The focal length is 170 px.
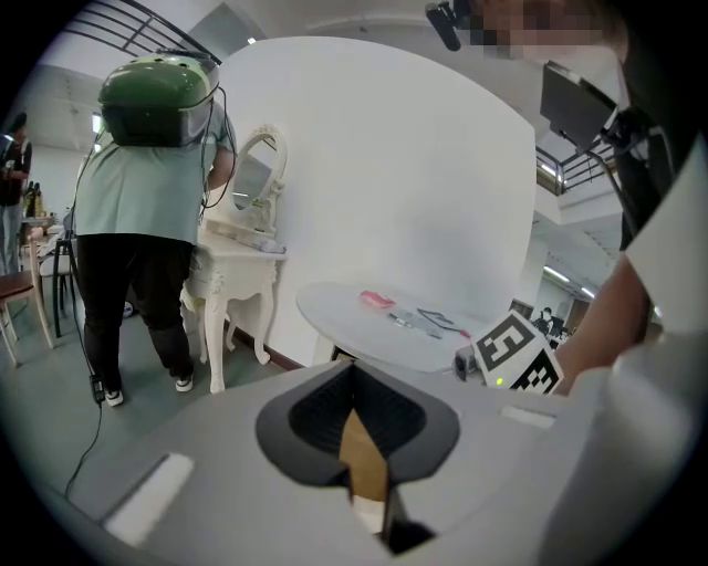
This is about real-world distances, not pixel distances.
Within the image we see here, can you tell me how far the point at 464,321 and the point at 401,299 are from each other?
273 millimetres

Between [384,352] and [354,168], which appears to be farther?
[354,168]

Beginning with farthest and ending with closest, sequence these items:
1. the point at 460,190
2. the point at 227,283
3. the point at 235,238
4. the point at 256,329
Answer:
the point at 256,329 > the point at 235,238 > the point at 460,190 > the point at 227,283

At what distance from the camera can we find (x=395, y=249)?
799 mm

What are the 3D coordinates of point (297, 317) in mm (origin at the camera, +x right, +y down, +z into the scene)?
(-343, 223, 981)

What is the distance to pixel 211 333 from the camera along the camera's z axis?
0.591 metres

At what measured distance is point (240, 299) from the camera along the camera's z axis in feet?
2.367

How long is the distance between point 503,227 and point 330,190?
3.055 ft

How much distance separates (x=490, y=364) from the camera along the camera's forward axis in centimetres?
12.3

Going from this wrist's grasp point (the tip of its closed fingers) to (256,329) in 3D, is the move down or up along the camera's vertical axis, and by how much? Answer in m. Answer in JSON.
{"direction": "down", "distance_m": 0.295}

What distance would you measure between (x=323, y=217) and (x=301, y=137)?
599 mm

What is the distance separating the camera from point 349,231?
846mm

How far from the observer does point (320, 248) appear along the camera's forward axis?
895mm

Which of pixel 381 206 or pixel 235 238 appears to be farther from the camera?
pixel 235 238

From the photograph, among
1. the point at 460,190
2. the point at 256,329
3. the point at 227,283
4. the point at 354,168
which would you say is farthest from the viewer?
the point at 256,329

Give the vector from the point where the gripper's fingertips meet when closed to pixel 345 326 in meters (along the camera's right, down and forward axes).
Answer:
(-0.022, 0.031, 0.194)

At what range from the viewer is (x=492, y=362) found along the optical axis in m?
0.123

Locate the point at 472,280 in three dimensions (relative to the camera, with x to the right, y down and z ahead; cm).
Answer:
(58.8, -0.7, 71.7)

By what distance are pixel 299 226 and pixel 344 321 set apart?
766 millimetres

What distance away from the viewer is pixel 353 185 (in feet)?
2.667

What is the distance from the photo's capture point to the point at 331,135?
805 mm

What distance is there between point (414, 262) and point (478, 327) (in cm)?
40.7

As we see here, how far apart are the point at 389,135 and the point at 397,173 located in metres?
0.248

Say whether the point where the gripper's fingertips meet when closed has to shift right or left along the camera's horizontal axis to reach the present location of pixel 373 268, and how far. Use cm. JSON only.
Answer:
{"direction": "right", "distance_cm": 9.5}

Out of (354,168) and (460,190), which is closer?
(460,190)

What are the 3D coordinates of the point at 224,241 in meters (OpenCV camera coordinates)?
(-0.706, -0.220, 0.769)

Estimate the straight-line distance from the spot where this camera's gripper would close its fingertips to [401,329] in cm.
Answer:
27.2
